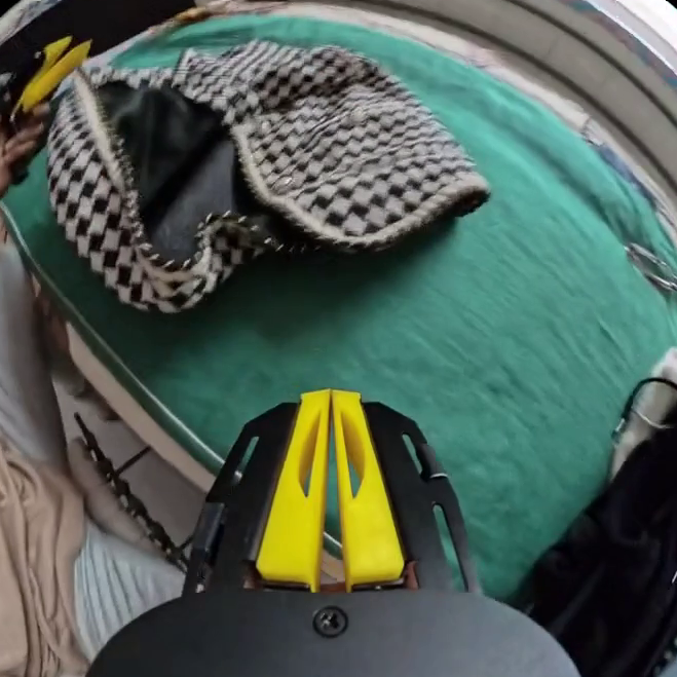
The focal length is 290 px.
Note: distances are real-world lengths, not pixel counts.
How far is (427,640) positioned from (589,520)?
0.39 m

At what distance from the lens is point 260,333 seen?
0.25 metres

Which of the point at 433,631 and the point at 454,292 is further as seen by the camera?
the point at 454,292

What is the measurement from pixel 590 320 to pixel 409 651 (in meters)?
0.40

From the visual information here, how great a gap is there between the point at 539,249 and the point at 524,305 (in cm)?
8.8

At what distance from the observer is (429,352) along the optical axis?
0.26 metres

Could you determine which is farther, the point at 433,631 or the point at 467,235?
the point at 467,235

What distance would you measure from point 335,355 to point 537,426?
222 mm

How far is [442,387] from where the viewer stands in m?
0.25

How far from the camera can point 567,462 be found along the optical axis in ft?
0.80

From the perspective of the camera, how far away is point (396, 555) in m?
0.05

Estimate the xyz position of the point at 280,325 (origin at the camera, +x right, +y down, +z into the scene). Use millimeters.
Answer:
(-50, -13, 251)

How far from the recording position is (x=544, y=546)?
225 mm

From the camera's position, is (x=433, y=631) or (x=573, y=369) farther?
(x=573, y=369)

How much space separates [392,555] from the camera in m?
0.05

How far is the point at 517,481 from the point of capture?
0.24 metres

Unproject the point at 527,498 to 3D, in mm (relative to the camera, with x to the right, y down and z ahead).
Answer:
(203, 158, 233)

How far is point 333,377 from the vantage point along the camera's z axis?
244 mm

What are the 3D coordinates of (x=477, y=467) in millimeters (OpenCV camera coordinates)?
(134, 117, 237)

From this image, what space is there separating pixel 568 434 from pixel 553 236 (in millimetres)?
242

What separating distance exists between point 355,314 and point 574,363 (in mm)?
258
